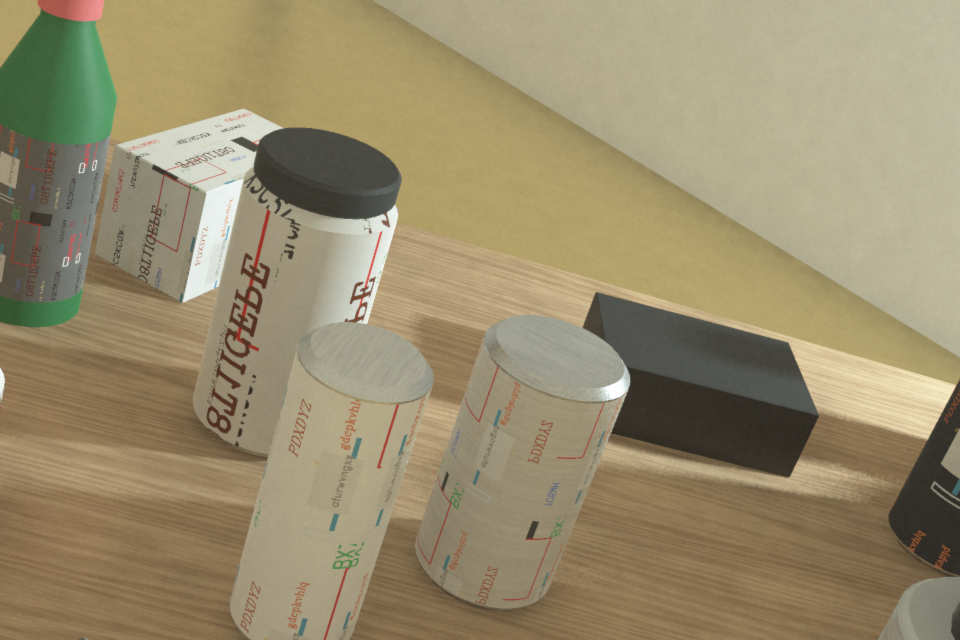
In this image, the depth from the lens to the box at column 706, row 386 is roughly 78 cm.
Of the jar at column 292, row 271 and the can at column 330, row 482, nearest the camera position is the can.
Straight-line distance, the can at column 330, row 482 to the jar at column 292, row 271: 14 cm.
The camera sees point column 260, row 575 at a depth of 55 cm.
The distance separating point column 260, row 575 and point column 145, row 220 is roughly 30 cm.
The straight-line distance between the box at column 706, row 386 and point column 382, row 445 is 31 cm.
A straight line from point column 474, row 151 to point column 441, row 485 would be 284 cm long.
